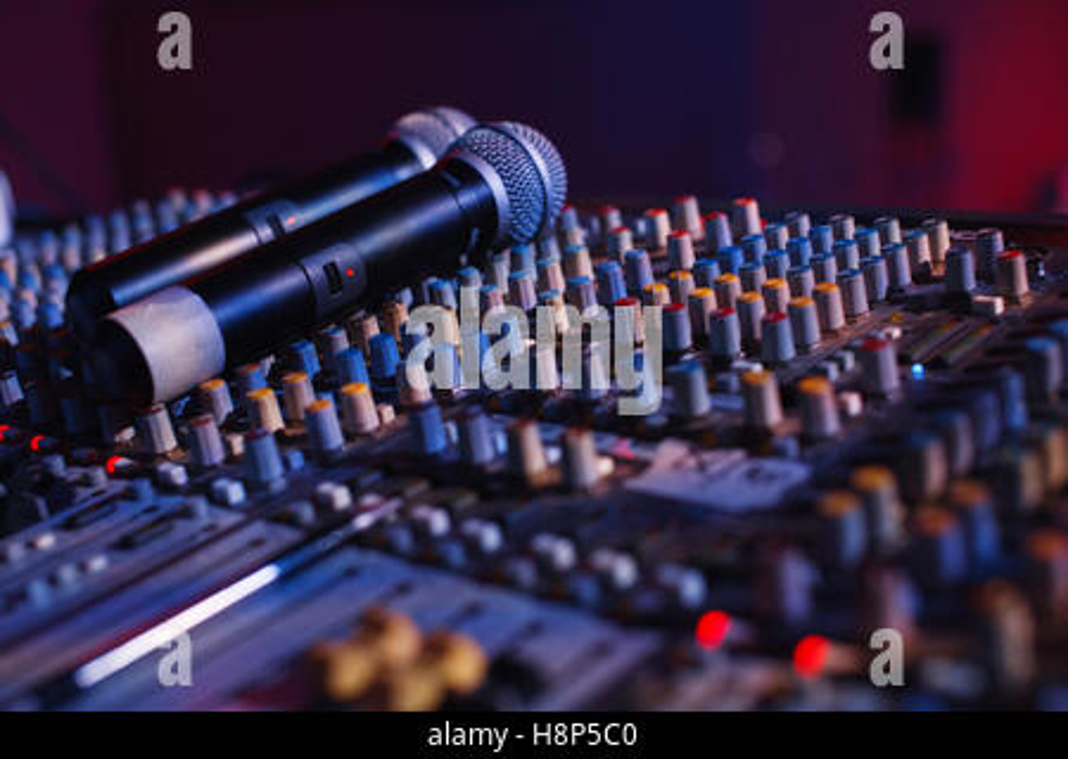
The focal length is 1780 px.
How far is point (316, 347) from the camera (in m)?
0.75
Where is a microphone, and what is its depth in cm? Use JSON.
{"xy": [335, 266], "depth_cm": 73.7}
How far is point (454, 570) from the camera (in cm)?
57.5
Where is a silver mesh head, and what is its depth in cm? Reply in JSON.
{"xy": [520, 174], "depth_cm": 81.2}
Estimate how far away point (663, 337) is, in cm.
69.1
